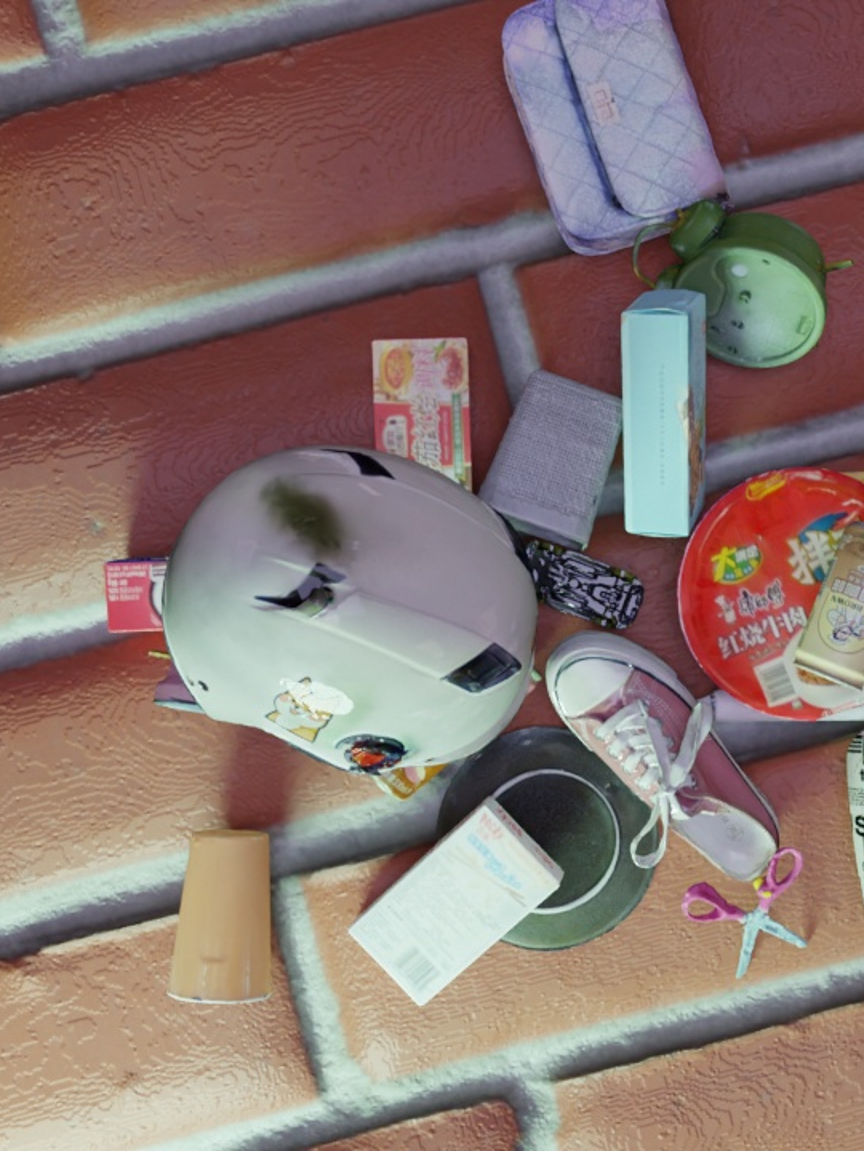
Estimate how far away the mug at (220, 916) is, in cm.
112.5
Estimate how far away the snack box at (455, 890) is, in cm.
113.4
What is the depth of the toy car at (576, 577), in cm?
115.1
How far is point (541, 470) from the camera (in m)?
1.078
